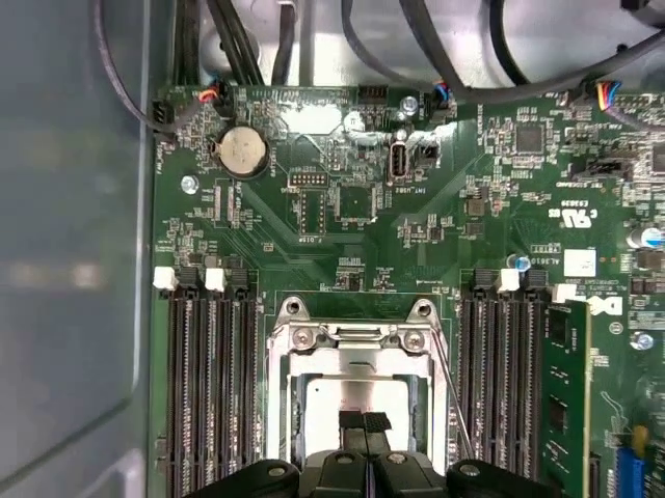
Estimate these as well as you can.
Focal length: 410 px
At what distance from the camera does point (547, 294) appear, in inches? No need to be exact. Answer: Roughly 7 inches.
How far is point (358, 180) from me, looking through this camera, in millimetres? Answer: Roughly 177 millimetres.
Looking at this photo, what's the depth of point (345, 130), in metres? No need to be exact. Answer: Roughly 0.18 metres.
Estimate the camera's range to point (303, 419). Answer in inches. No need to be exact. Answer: Roughly 7 inches.
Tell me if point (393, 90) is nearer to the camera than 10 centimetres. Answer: Nope.
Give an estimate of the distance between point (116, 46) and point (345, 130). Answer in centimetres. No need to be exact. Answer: Roughly 9 centimetres.
